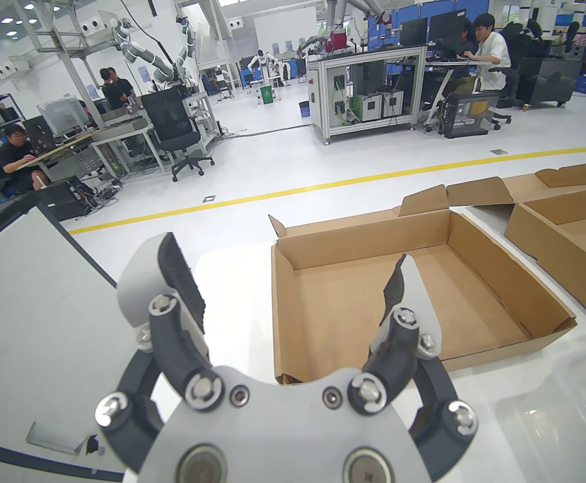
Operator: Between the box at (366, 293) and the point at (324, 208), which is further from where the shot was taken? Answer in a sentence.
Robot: In terms of distance to the camera, between the point at (324, 208) and the box at (366, 293) the larger belongs to the point at (324, 208).
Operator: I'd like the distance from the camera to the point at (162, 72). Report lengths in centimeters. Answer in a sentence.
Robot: The range from the camera to the point at (162, 72) is 303.0 cm.
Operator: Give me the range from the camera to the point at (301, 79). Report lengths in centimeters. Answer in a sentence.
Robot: Relative to the camera, the point at (301, 79) sits at a depth of 586.0 cm.
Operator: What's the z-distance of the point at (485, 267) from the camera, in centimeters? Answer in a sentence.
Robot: In camera coordinates, the point at (485, 267) has a depth of 31.4 cm.
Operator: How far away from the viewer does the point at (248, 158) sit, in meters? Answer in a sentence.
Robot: Relative to the camera, the point at (248, 158) sits at a depth of 2.993 m.
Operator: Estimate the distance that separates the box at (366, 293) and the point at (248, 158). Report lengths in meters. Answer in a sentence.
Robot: Measured point to point, the box at (366, 293) and the point at (248, 158) are 2.996 m apart.
